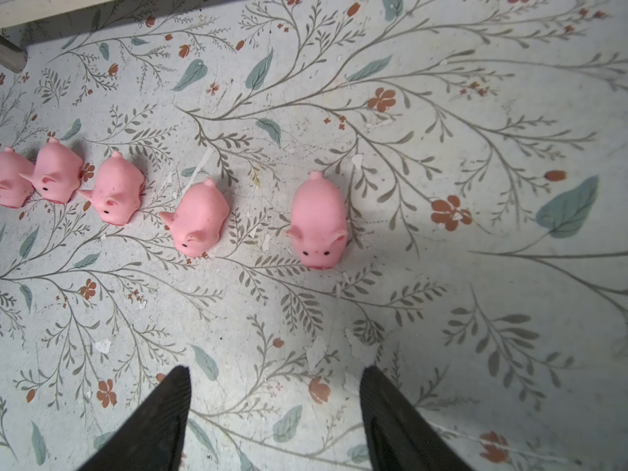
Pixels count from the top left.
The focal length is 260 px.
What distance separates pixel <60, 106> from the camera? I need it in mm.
about 222 mm

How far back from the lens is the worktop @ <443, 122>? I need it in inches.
about 6.4 in

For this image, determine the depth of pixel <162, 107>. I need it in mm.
about 200 mm

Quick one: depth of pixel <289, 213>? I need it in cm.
about 16.9 cm

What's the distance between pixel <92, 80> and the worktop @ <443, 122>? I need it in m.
about 0.299 m

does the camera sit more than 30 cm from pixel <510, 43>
no

